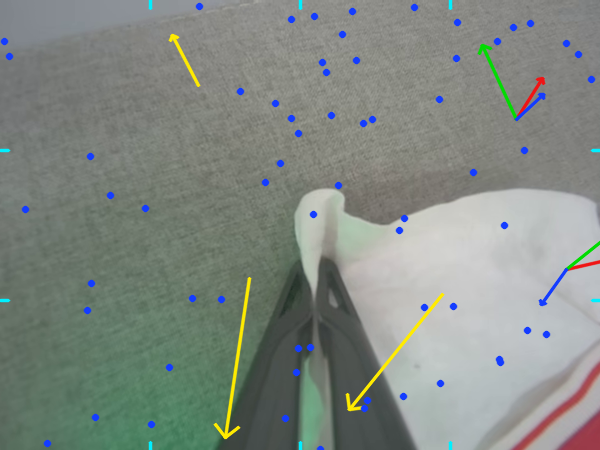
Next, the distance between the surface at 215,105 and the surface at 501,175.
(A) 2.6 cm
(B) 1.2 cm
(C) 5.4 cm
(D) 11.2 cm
D
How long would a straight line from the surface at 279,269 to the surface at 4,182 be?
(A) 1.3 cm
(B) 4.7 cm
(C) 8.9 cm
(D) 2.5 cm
C
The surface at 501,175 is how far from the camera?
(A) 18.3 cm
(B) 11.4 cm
B
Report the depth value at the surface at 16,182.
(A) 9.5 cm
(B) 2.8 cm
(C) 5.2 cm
A
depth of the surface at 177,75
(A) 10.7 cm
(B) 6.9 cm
A
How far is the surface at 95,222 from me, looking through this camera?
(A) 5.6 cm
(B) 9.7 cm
B
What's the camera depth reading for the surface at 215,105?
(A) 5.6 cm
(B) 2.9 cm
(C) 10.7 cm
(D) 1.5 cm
C
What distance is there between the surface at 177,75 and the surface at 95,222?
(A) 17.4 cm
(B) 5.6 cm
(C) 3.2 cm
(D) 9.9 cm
B
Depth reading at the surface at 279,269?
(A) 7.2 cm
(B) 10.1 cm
B
